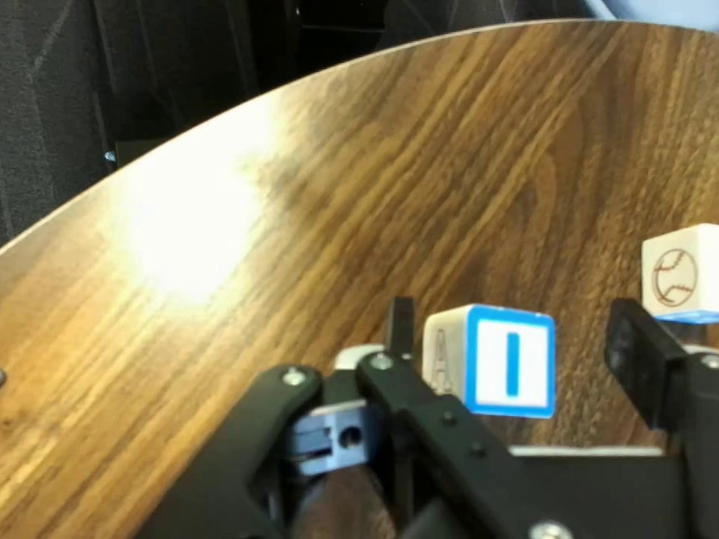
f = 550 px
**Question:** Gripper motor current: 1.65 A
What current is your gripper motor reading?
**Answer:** 1.65 A

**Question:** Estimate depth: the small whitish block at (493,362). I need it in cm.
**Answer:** 15.0 cm from the camera.

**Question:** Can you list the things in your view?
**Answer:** I see two small toy blocks on a round-edged wooden table, my black gripper, and some dark material beyond the table.

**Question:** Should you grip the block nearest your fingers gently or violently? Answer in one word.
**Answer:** Gently

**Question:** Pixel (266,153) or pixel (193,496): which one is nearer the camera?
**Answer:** Pixel (193,496) is closer.

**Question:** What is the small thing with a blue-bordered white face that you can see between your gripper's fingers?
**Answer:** A toy letter block

